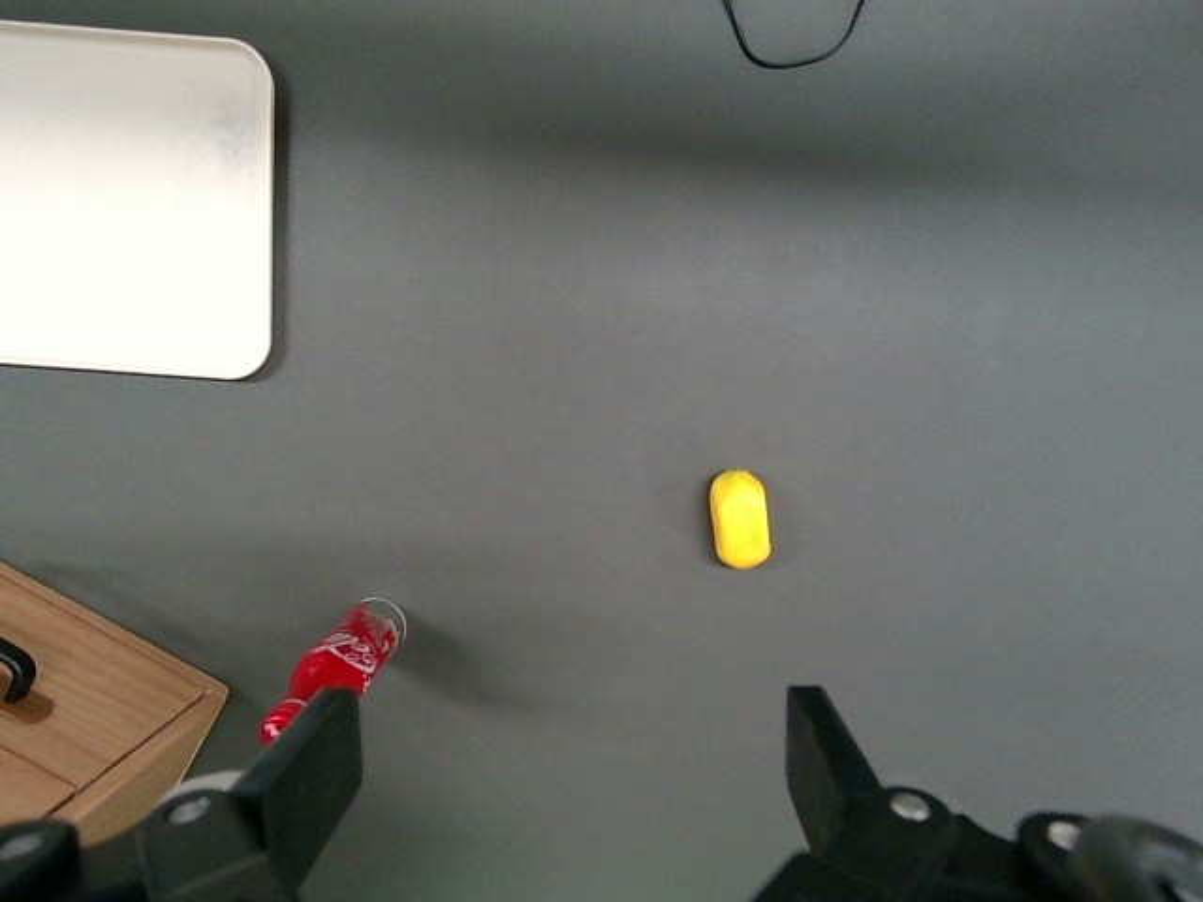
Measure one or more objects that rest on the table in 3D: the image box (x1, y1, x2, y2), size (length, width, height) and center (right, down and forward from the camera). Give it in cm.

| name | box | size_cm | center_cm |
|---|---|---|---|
| yellow block | [711, 470, 771, 569] | [7.6, 4.4, 5.0] | [11.1, 5.4, 59.9] |

